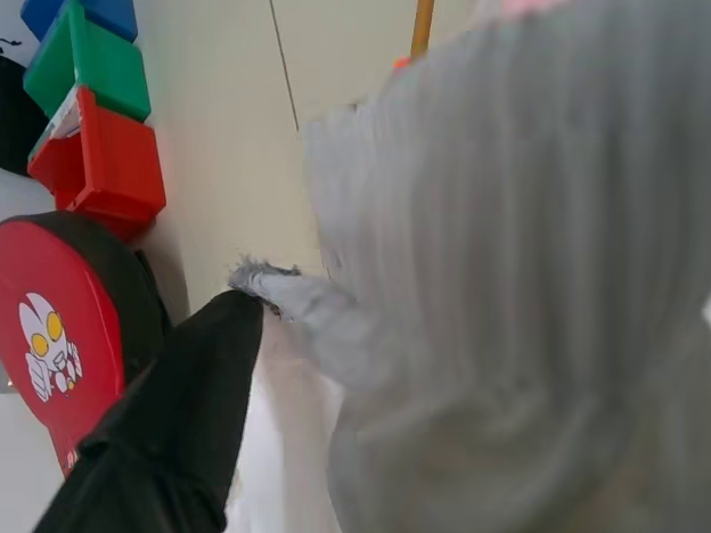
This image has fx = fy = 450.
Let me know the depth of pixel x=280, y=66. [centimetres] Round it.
36 centimetres
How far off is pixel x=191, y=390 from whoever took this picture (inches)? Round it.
3 inches
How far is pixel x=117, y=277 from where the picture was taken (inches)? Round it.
13 inches
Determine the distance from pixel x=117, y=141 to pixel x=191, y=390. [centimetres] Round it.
43 centimetres
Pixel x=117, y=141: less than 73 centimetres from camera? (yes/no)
yes
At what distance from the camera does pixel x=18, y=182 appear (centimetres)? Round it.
54 centimetres
